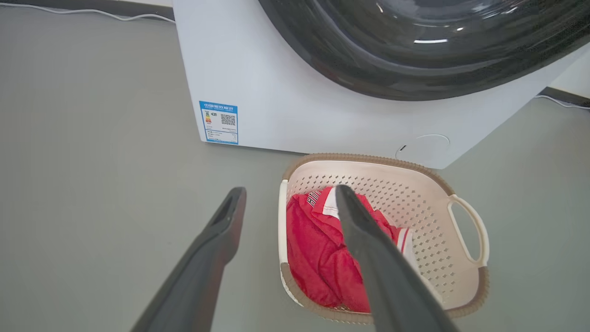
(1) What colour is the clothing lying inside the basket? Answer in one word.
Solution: Red
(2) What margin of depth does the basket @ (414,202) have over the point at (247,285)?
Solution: By about 3.5 inches.
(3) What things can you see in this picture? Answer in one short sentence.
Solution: I can see a white machine with a dark round door, a label, a basket, some fabric, a grey floor and two gripper fingers.
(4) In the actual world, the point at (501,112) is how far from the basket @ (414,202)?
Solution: Looks like 9.8 inches.
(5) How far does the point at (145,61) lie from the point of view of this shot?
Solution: Maybe 25.1 inches.
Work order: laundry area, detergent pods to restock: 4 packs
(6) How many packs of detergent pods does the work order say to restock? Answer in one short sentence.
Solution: The work order says to restock 4 packs.
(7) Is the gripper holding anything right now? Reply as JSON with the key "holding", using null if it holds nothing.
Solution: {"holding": null}
